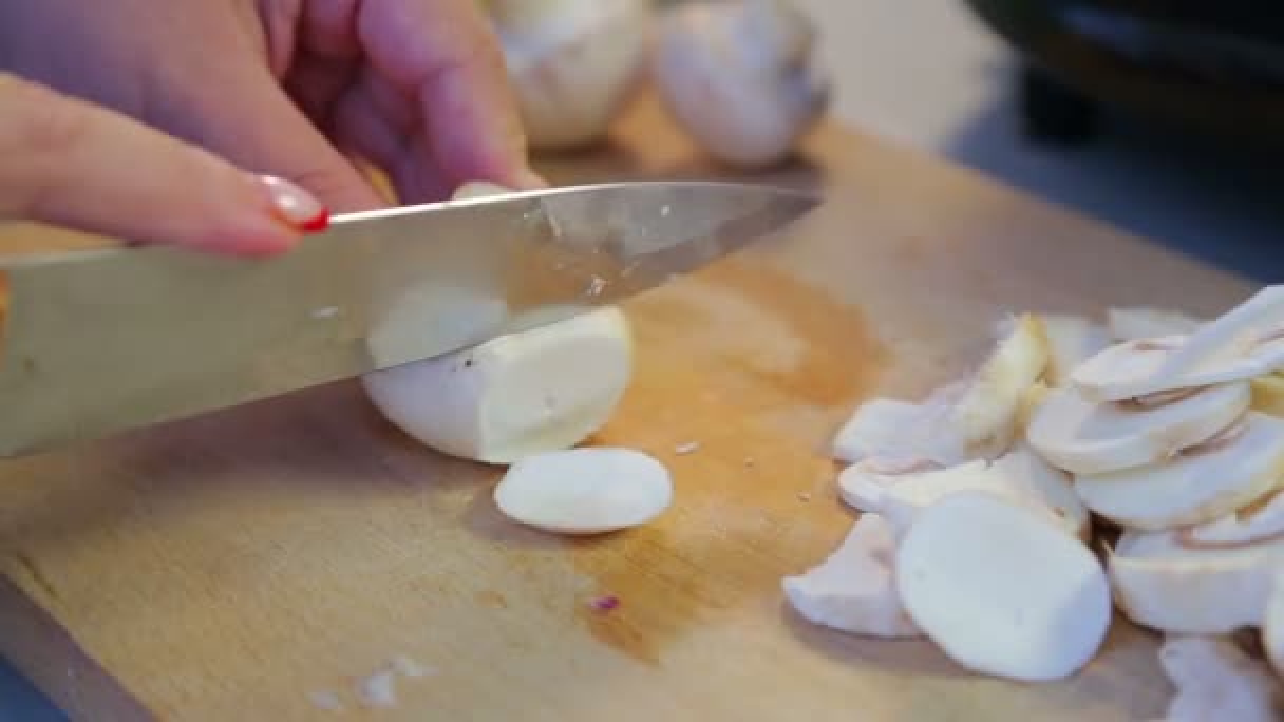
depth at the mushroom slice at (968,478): 40.6 cm
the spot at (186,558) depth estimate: 40.7 cm
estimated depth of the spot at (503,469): 43.3 cm
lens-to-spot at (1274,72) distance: 46.8 cm
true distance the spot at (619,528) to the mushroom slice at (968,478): 6.5 cm
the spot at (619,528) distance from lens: 41.3 cm
